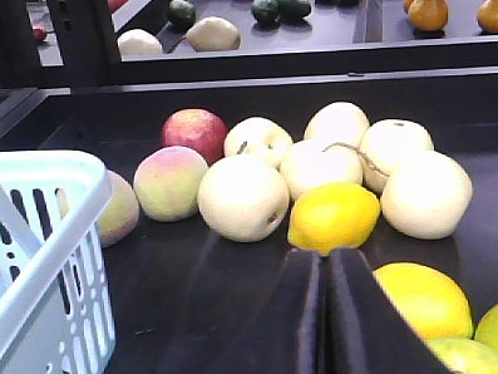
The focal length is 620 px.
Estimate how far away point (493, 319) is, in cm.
41.6
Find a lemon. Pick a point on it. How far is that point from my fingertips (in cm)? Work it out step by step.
Where the fingertips would meet: pixel (318, 296), depth ≈ 12.0 cm
Lemon: pixel (334, 216), depth ≈ 54.3 cm
Forward = object depth - fingertip depth = 54.3 - 12.0 = 42.3 cm
Right of the fingertips ≈ 1.4 cm
Down from the fingertips ≈ 3.6 cm
Straight-line distance = sqrt(forward^2 + right^2 + down^2) = sqrt(42.3^2 + 1.4^2 + 3.6^2) = 42.5 cm
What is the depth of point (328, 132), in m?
0.67
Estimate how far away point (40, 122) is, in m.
0.78
